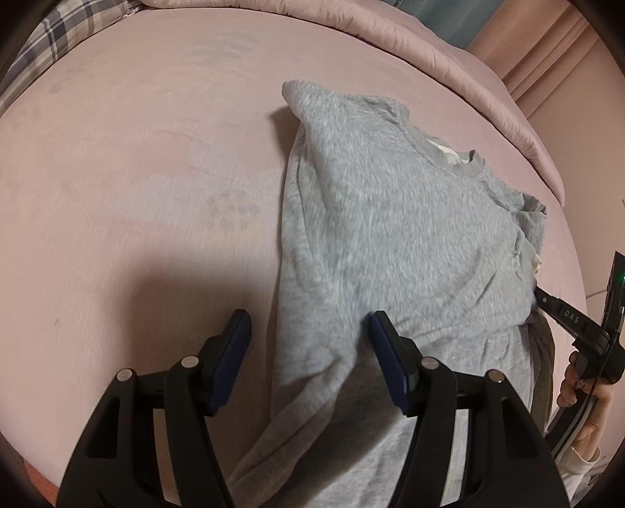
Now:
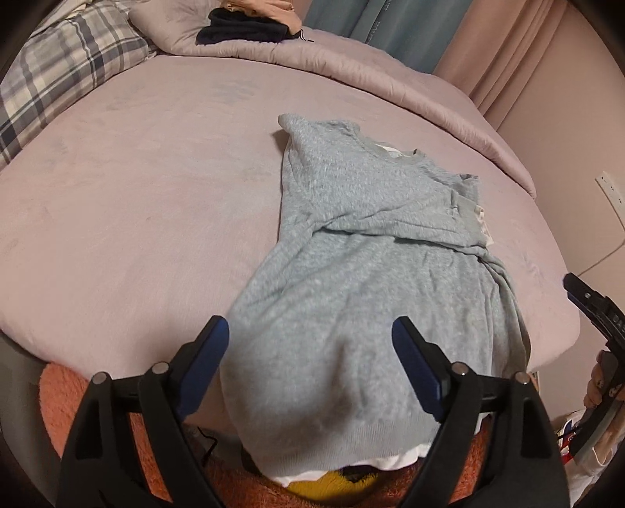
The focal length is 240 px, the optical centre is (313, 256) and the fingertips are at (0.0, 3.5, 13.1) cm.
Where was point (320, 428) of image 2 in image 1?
out of view
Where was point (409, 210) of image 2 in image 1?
[482, 282]
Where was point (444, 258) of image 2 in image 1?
[502, 341]
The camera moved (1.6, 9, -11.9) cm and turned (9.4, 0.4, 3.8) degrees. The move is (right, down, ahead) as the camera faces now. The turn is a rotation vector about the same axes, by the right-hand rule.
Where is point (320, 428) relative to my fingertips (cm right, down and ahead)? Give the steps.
Match in image 1: out of view, so can't triangulate
Estimated depth ≈ 13.3 cm
Right of the camera ≈ 0.5 cm
Down from the camera ≈ 11.8 cm
From the fingertips = (right, down, depth) - fingertips = (0.5, 11.8, 13.3) - (0.0, 3.5, 13.1) = (0.5, 8.3, 0.2) cm
Between the fingers? no
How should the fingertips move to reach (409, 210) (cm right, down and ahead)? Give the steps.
Match in image 1: (482, 282)
Lens distortion: large, but it mostly cancels out here
With the camera's turn undone = (482, 282) rotated by (-9.4, -0.4, -3.8) degrees = (487, 311)
Disparity in y = 311 - 210 = 101 px
Pixels from centre = 311 - 256 = 55 px
Depth = (focal length · move down - pixels from centre · move ahead) / disparity = (240 · 9 - 55 · (-11.9)) / 101 = (2160 - (-654.5)) / 101 = 2814.5 / 101 = 27.9 cm
Right of the camera ≈ 11.8 cm
Down from the camera ≈ -5.7 cm
From the fingertips = (right, down, depth) - fingertips = (11.8, -5.7, 27.9) - (0.0, 3.5, 13.1) = (11.8, -9.2, 14.8) cm
Between the fingers? no
